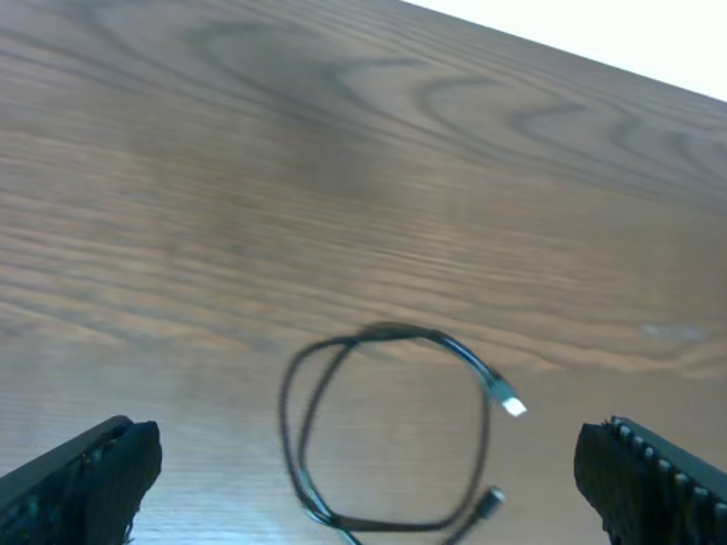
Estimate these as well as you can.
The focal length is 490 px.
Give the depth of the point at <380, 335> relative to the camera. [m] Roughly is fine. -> 0.40 metres
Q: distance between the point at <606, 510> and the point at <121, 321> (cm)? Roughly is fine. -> 33 centimetres
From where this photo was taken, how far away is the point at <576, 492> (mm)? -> 430 millimetres
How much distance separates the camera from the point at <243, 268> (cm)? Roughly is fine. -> 38 centimetres
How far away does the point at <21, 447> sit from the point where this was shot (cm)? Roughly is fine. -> 31 centimetres
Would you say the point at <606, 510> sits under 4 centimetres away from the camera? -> nope
